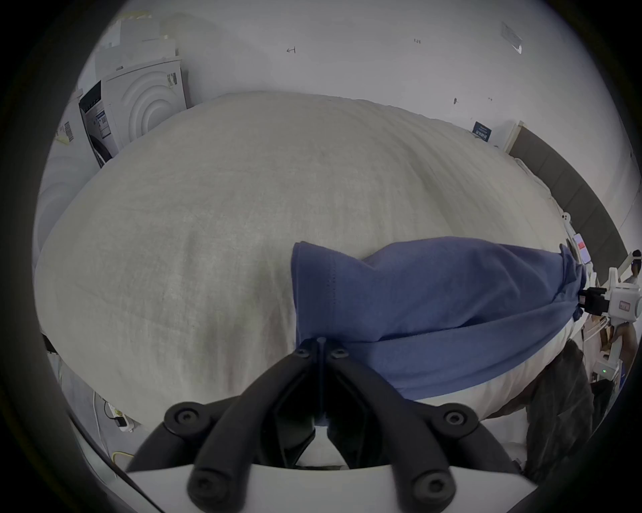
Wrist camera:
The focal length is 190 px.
<question>Compute the depth of the spot at pixel (x=197, y=197) in camera coordinates. (in inches)</question>
<answer>7 in.</answer>
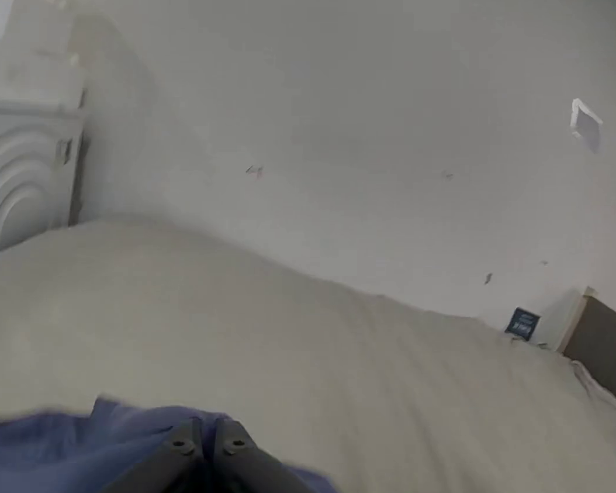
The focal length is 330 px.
<question>Compute the depth of the spot at pixel (x=106, y=104) in camera coordinates. (in inches)</question>
<answer>38 in.</answer>
